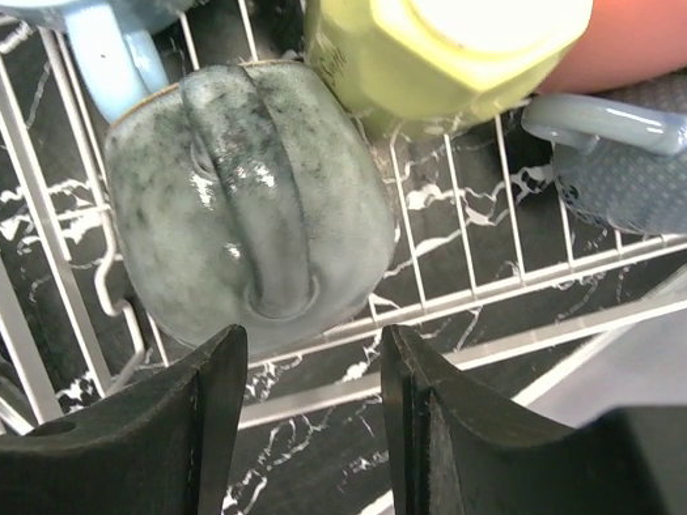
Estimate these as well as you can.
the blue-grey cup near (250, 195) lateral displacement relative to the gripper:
Left 14 millimeters
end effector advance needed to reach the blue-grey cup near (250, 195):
14 millimeters
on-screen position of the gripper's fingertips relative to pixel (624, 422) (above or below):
Above
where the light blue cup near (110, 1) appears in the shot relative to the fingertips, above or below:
Above
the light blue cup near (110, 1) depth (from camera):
150 millimeters
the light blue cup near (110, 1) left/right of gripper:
Left
